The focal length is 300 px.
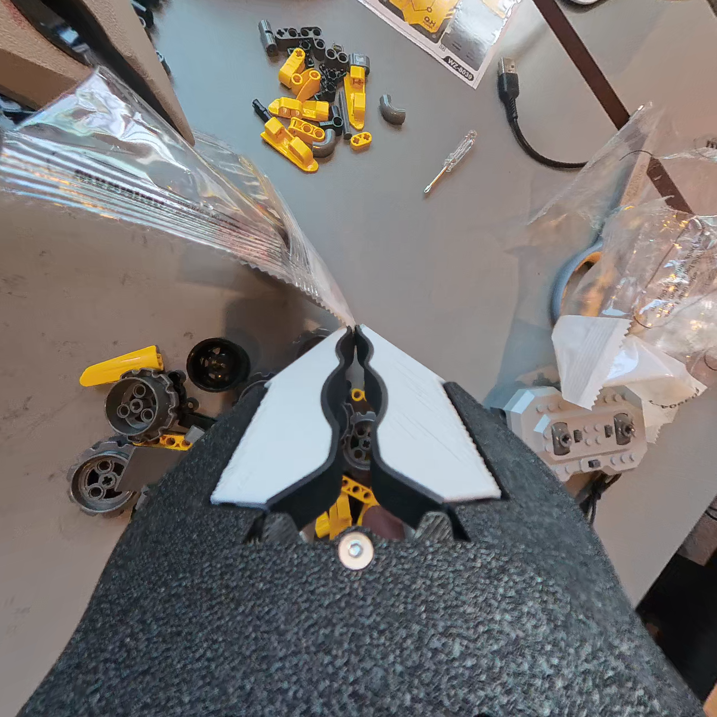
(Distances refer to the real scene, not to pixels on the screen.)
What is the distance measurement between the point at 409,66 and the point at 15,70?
0.236 m

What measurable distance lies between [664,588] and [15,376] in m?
0.534

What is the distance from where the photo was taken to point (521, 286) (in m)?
0.231

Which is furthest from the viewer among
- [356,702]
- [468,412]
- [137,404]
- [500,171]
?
[500,171]

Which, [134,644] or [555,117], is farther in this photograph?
[555,117]

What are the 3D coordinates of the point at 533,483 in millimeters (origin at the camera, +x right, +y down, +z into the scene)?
(39, 28, 67)

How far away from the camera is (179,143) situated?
0.093m

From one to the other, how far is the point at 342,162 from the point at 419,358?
14.5cm

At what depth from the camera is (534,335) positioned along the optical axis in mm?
231

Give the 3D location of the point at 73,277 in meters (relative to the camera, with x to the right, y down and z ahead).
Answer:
(-0.162, -0.046, 0.171)

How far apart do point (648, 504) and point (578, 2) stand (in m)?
0.418

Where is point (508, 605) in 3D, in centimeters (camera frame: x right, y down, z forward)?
(2.3, 3.7, 4.5)

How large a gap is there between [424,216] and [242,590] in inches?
9.03

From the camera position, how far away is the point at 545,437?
18.6 cm

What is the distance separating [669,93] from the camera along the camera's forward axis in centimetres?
27.0

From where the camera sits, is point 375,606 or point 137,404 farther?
point 137,404

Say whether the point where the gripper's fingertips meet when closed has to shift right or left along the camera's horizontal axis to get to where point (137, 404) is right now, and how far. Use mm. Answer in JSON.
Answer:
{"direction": "left", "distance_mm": 120}

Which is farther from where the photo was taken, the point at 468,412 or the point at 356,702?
the point at 468,412

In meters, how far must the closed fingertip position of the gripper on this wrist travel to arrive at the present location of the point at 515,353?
0.141

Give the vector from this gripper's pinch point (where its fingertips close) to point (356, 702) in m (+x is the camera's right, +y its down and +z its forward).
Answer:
(0.000, 0.056, -0.116)

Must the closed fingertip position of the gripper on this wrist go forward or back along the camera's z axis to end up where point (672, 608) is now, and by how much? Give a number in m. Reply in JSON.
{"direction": "forward", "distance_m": 0.110}

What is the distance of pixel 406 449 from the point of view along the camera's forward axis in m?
0.075

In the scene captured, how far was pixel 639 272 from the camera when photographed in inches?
6.32

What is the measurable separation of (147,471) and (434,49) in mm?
343

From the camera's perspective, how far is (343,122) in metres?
0.199

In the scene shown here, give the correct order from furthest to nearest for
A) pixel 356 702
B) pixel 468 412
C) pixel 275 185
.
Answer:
pixel 275 185 > pixel 468 412 > pixel 356 702

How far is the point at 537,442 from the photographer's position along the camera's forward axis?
0.189 metres
